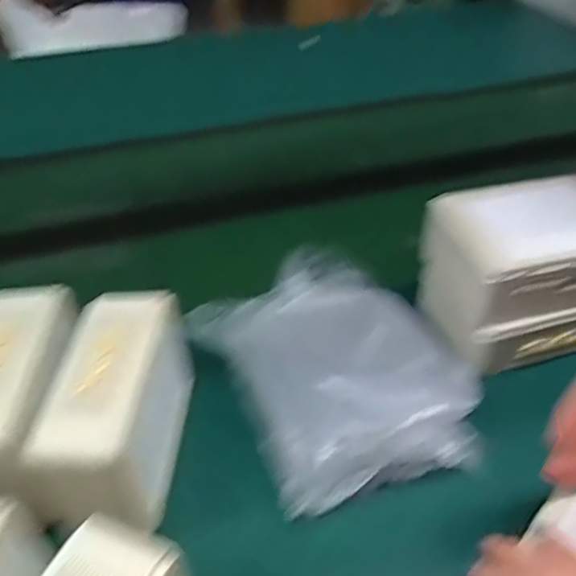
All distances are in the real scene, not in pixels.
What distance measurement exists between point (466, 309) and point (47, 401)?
1.008 feet

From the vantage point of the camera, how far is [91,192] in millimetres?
751

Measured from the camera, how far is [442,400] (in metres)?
0.411

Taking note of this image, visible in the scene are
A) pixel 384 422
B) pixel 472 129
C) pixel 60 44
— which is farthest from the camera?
pixel 60 44

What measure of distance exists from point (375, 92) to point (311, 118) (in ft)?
1.473

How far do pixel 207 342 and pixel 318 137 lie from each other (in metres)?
0.430

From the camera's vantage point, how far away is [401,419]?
400 mm

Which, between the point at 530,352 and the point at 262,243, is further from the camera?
the point at 262,243

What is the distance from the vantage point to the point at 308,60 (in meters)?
1.231

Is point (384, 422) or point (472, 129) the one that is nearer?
point (384, 422)

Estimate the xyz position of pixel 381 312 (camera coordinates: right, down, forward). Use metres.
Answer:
(0.076, 0.020, 0.480)

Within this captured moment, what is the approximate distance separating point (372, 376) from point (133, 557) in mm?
200

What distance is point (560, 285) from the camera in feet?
1.482

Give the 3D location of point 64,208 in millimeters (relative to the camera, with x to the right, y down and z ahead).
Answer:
(-281, -100, 750)

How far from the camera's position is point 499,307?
0.452 metres

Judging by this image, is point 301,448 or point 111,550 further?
point 301,448

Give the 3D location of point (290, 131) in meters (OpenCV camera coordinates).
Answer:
(0.004, -0.216, 0.820)

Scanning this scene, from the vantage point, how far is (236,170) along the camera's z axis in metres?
0.796

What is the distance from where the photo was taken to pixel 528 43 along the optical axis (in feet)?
4.107

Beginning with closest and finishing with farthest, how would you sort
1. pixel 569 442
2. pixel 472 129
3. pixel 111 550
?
pixel 111 550 → pixel 569 442 → pixel 472 129

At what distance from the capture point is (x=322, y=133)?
2.723 ft

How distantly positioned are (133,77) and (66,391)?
657 millimetres

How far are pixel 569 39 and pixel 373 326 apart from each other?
1.020 metres
